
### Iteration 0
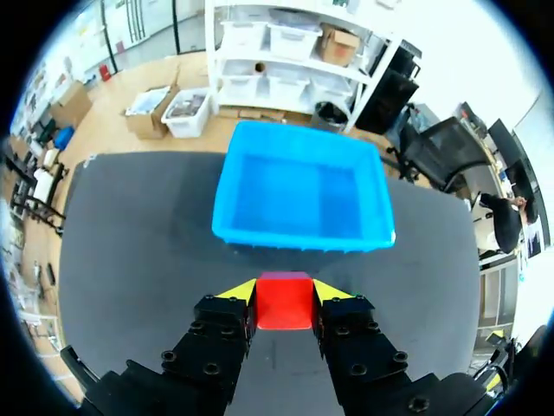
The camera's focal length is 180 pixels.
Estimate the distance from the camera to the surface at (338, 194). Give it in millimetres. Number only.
302

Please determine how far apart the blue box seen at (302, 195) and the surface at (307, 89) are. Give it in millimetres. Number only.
1257


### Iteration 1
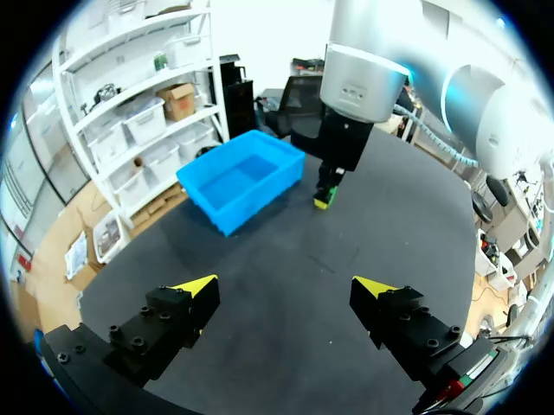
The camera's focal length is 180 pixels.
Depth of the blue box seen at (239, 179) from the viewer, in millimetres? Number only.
411

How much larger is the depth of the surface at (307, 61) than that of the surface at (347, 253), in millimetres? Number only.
1542

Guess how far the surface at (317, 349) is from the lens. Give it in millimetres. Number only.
203

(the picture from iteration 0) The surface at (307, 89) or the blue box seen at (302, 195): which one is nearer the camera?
blue box seen at (302, 195)


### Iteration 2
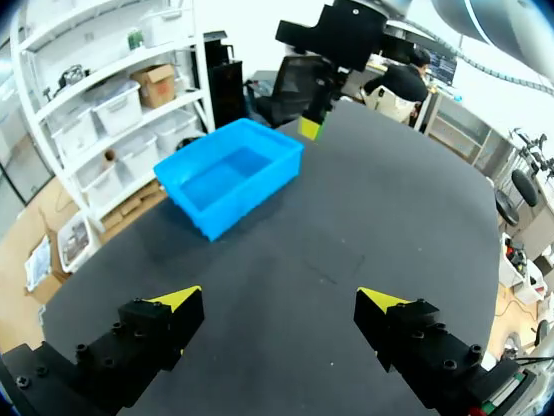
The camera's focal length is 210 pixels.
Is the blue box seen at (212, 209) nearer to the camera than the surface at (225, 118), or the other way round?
blue box seen at (212, 209)

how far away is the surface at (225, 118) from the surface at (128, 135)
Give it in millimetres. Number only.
828


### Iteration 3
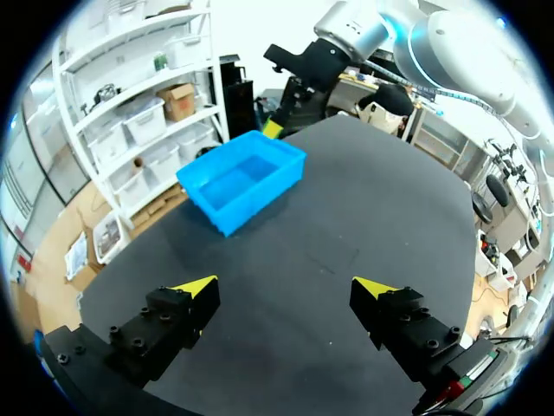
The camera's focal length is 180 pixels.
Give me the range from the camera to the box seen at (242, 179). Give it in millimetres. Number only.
412

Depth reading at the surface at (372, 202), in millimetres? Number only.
381

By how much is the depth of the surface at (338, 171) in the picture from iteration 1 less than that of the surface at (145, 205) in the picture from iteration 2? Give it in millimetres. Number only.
1056

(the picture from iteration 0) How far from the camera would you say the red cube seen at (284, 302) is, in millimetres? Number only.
103

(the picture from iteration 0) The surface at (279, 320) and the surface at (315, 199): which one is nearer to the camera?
surface at (279, 320)

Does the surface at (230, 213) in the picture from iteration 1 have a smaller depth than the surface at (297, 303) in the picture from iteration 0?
No.

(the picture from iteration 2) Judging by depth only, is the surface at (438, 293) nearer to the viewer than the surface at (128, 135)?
Yes.

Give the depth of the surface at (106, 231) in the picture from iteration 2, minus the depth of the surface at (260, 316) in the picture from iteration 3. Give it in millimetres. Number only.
934

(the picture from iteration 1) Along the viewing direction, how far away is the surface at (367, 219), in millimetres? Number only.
351

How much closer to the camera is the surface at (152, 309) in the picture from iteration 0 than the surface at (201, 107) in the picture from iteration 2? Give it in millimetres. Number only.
1277

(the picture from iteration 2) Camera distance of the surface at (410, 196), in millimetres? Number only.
395

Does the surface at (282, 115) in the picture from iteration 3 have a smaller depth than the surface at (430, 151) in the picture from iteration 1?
Yes.

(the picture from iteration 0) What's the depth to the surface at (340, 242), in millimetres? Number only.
197

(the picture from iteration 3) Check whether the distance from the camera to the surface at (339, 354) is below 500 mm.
Yes.

